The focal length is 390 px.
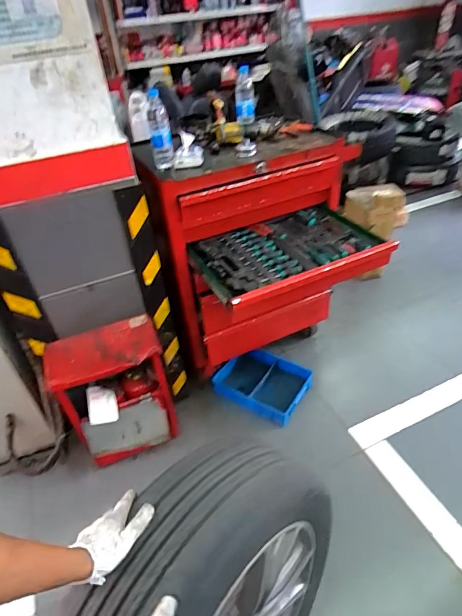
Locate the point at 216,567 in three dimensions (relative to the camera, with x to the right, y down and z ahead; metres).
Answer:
(-0.023, 0.404, 0.604)

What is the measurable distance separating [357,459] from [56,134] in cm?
148.4

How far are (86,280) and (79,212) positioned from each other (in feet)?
0.73

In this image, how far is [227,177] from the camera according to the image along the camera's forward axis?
1228mm

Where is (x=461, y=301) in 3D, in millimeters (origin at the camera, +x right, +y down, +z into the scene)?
(1204, -34, 2022)

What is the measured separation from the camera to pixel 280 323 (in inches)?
62.55

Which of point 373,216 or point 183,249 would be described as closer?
point 183,249

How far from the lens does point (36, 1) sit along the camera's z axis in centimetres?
92.4

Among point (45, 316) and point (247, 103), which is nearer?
point (45, 316)

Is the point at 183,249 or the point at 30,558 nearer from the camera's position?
the point at 30,558

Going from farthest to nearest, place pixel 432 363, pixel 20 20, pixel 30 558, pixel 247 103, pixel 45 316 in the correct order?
pixel 432 363, pixel 247 103, pixel 45 316, pixel 20 20, pixel 30 558

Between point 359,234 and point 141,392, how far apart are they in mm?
931

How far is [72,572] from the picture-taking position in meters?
0.53

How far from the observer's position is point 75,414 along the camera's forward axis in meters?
1.31

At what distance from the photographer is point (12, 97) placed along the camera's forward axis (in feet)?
3.29

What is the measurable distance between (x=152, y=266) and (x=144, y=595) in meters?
0.89

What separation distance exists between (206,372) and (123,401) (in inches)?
18.42

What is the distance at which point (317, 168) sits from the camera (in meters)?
1.34

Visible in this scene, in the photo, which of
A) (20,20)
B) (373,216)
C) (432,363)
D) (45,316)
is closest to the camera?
(20,20)

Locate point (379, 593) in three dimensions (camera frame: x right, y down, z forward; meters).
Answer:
(0.466, 0.895, 1.214)

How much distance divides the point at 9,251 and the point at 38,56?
530mm

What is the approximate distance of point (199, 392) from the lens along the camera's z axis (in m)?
1.77

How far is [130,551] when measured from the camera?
2.002ft
